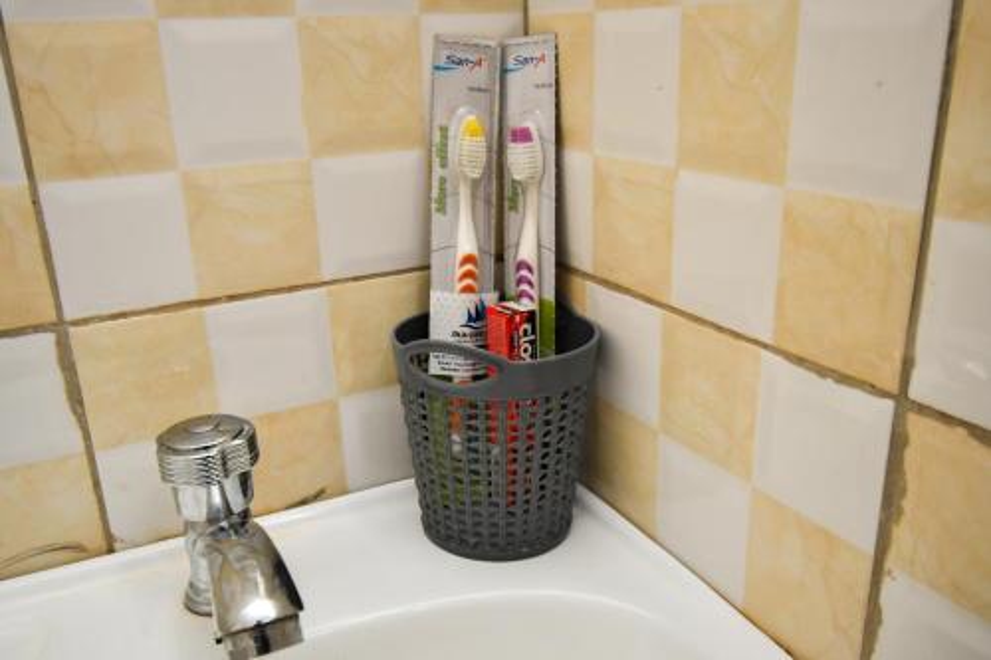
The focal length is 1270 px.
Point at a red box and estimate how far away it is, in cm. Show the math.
Location: (512, 331)
Endpoints: (500, 304), (526, 359)
Size in the image = sqrt((526 - 500)^2 + (359 - 304)^2) = 61 px
Actual size: about 2.9 cm
Depth = focal length * actual size / size in the image = 1270 * 2.9 / 61 = 60.4 cm
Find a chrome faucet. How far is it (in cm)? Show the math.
Location: (228, 538)
Endpoints: (193, 419), (262, 655)
Size in the image = sqrt((262 - 193)^2 + (655 - 419)^2) = 246 px
Actual size: about 10.7 cm
Depth = focal length * actual size / size in the image = 1270 * 10.7 / 246 = 55.2 cm
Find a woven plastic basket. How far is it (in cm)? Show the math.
Location: (498, 440)
Endpoints: (490, 559), (559, 310)
Size in the image = sqrt((559 - 490)^2 + (559 - 310)^2) = 258 px
Actual size: about 12.4 cm
Depth = focal length * actual size / size in the image = 1270 * 12.4 / 258 = 61.0 cm
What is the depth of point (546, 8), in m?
0.64
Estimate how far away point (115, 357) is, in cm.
60.2
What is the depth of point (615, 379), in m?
0.64
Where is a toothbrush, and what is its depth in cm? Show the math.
Location: (526, 280)
Endpoints: (514, 502), (530, 125)
Size in the image = sqrt((530 - 514)^2 + (502 - 125)^2) = 377 px
Actual size: about 18.7 cm
Depth = focal length * actual size / size in the image = 1270 * 18.7 / 377 = 63.0 cm
